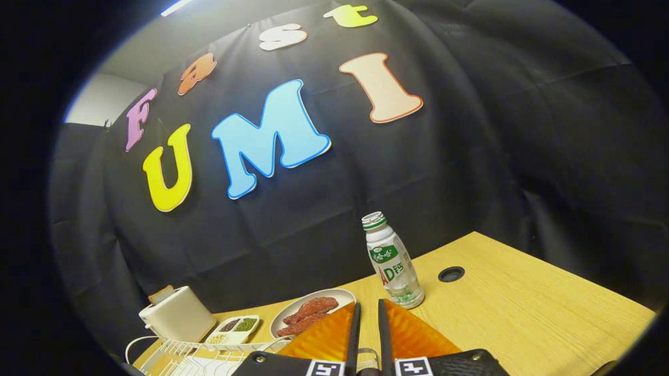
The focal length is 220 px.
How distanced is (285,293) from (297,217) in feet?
0.918

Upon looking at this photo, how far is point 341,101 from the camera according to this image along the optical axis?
595 mm

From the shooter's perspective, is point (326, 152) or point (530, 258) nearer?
point (530, 258)

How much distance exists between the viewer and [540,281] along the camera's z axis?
0.617ft

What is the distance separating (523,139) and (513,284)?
0.460 m

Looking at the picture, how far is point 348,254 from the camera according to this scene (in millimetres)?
575

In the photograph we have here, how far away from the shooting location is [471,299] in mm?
247

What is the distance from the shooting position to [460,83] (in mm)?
530

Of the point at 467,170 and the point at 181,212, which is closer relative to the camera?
the point at 467,170

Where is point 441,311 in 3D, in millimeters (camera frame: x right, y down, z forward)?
(159, 215, 256)

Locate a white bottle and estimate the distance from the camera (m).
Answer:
[395,262], 0.296 m

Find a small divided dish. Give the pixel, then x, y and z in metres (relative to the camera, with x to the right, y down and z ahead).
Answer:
(234, 327), at (-0.290, 0.401, 0.423)

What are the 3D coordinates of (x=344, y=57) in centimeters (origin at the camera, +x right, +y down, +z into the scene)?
(0.9, -49.9, 60.7)

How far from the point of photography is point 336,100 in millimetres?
597

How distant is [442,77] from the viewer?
550mm

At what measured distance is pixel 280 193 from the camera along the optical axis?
2.011ft

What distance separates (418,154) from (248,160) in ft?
1.609

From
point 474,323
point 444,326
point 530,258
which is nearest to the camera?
point 474,323

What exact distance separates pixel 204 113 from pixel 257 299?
0.775 meters

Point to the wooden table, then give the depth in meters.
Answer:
(537,327), 0.117 meters
